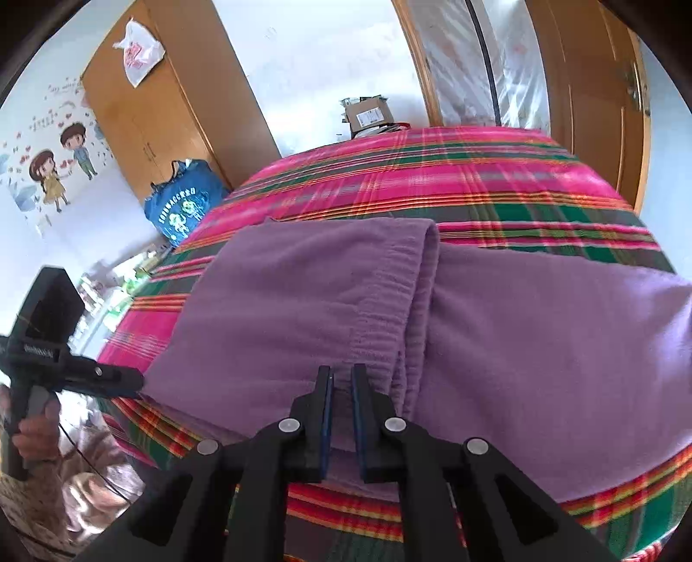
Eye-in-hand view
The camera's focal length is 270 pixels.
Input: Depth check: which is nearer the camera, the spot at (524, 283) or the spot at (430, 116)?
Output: the spot at (524, 283)
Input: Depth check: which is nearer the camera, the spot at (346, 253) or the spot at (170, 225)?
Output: the spot at (346, 253)
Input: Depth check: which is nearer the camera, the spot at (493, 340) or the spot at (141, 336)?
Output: the spot at (493, 340)
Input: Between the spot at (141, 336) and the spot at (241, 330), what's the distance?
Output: 24 centimeters
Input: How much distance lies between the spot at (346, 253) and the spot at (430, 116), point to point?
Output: 142 centimeters
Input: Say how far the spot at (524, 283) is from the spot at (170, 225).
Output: 102 centimeters
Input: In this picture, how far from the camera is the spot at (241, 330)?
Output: 19 centimeters
